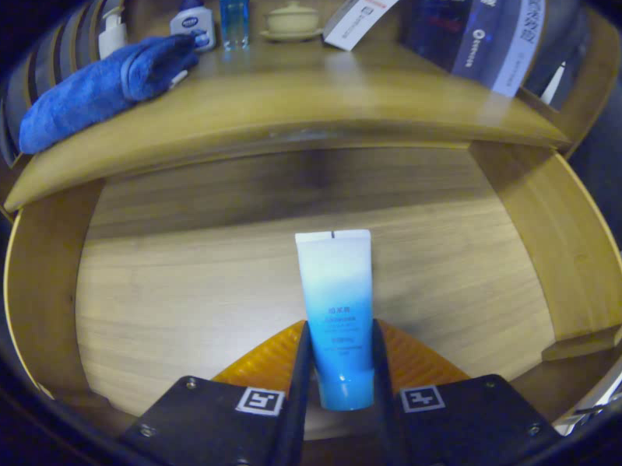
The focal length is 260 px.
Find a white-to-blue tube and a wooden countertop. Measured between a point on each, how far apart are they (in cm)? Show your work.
White-to-blue tube: at (335, 306), depth ≈ 12.3 cm
Wooden countertop: at (306, 107), depth ≈ 12.8 cm
Difference in the image plane ≈ 12.5 cm
Depth difference = 12.8 - 12.3 = 0.5 cm
Total distance = sqrt(difference in the image plane^2 + depth difference^2) = sqrt(12.5^2 + 0.5^2) = 12.5 cm
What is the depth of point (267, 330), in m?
0.17
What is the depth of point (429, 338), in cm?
17.8
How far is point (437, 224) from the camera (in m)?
0.24
